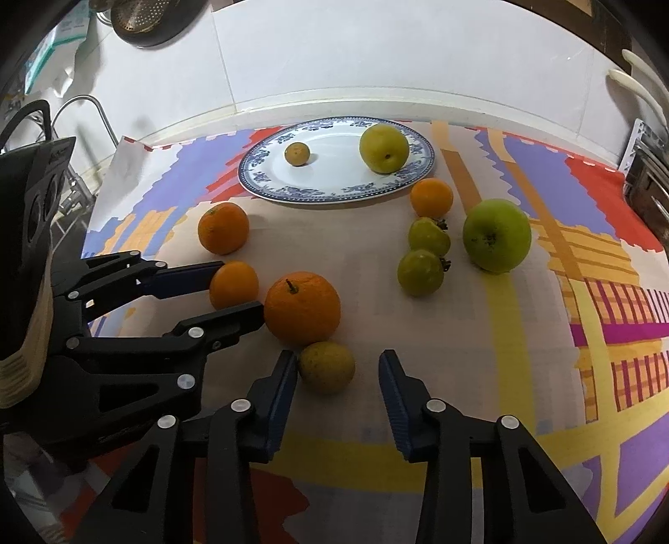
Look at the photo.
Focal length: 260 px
Question: Tell which is farther away: the plate at (268, 184) or point (425, 115).
Answer: point (425, 115)

Question: Depth of the small yellowish fruit at (326, 367) from the viewer?
Answer: about 113 mm

Question: Give me the range from the camera to point (204, 235).
Answer: about 174 mm

Question: How far from the camera would you say point (375, 175) is?
Answer: about 230 mm

Question: What's the camera depth reading for point (380, 407)?
Answer: about 119 mm

Question: Work out how far point (232, 121) is from the camera's viewpoint.
Answer: about 338 mm

Question: Which one is farther, camera-wise: point (430, 243) or point (425, 361)?
Answer: point (430, 243)

Question: Between the plate at (268, 184) and point (232, 121), how far is it?
Answer: about 235 mm

